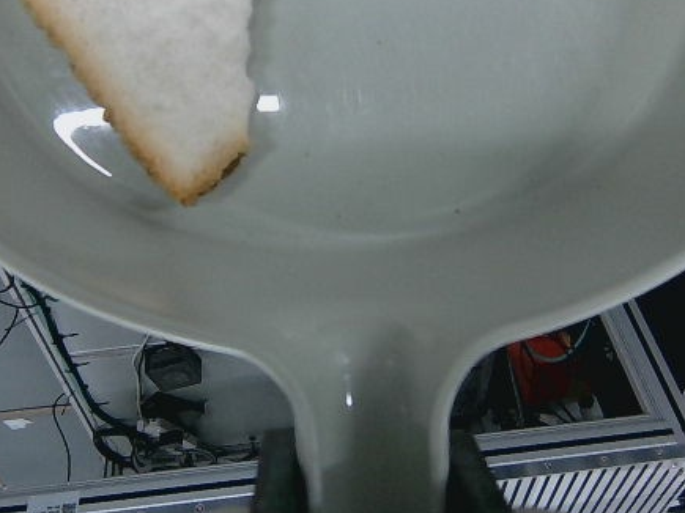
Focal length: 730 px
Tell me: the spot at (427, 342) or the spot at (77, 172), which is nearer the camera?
Should be the spot at (427, 342).
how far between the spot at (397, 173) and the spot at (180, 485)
Roughly 90.7cm.
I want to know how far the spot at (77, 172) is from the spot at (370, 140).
Estimated: 7.8cm.
